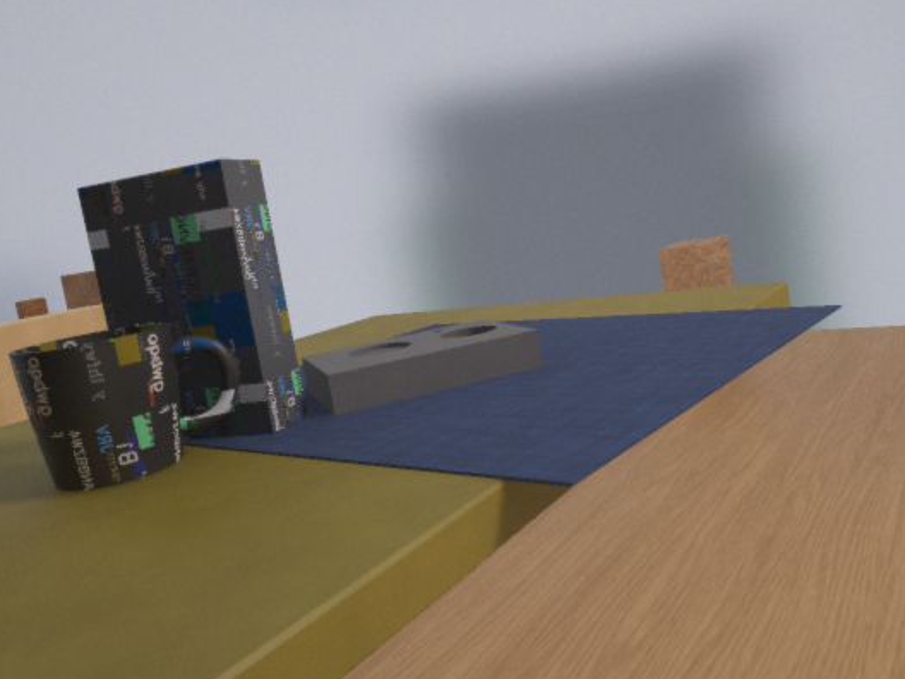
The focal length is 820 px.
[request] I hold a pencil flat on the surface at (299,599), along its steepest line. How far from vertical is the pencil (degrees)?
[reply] about 90°
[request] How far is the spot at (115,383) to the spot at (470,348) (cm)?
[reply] about 23 centimetres
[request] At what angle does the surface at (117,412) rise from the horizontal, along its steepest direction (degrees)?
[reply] about 84°
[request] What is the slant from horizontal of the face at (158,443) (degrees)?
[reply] about 83°
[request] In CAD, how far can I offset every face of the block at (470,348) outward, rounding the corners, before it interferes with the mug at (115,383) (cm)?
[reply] about 6 centimetres
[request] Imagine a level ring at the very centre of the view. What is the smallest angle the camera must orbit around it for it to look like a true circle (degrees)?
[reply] about 82°
